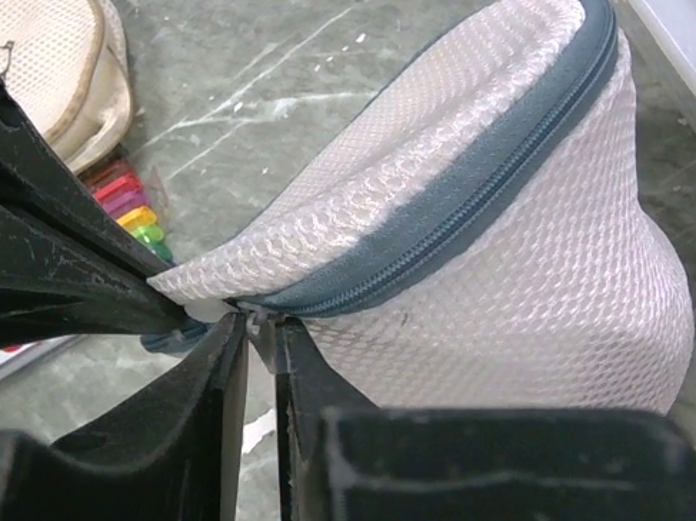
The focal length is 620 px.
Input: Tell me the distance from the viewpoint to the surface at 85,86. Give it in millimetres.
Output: about 341 millimeters
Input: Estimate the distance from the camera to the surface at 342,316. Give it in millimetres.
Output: about 151 millimeters
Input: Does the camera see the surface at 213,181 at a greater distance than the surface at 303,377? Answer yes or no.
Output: yes
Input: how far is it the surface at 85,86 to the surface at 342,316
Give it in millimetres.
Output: about 268 millimeters
